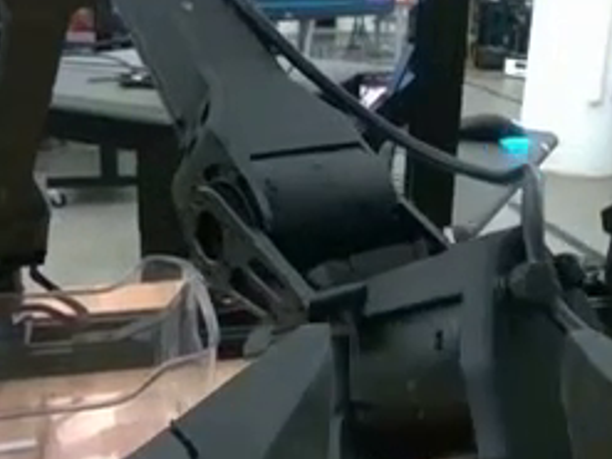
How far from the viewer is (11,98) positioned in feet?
1.59

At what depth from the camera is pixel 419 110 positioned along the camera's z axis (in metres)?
0.64

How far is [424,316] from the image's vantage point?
0.27 meters

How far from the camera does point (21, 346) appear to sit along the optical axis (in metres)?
0.59

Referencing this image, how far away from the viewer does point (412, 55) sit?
0.62 metres

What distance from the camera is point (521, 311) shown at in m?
0.25

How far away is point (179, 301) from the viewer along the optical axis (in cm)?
61.8

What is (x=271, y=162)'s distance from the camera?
12.40 inches

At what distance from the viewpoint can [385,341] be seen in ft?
0.89
